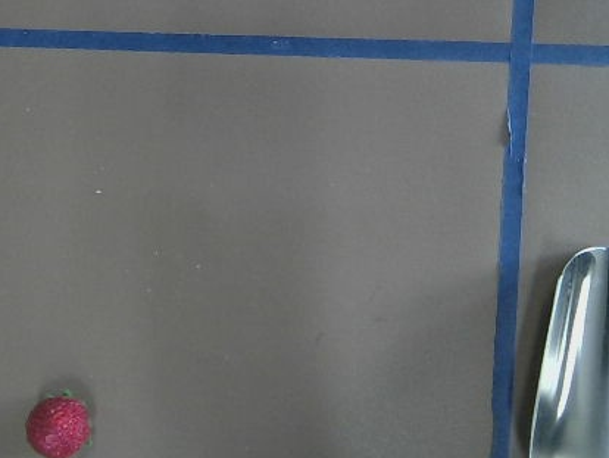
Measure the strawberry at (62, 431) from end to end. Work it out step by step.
Actual span: about 3.1 cm
Opposite edges: (40, 403), (78, 450)
Apparent span = sqrt((78 - 40)^2 + (450 - 403)^2) = 60 px
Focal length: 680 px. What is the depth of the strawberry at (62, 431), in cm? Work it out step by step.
Depth = focal length * actual span / apparent span = 680 * 3.1 / 60 = 35.1 cm
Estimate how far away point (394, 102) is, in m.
0.349
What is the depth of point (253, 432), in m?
0.357
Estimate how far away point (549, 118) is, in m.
0.341
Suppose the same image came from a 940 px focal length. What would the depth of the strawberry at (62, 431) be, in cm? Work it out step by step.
Depth = focal length * actual span / apparent span = 940 * 3.1 / 60 = 48.6 cm
